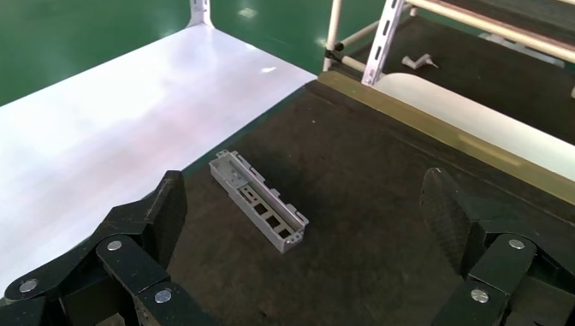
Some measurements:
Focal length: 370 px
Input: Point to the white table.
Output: <73, 142>
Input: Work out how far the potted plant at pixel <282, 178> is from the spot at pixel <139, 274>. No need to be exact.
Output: not in the image
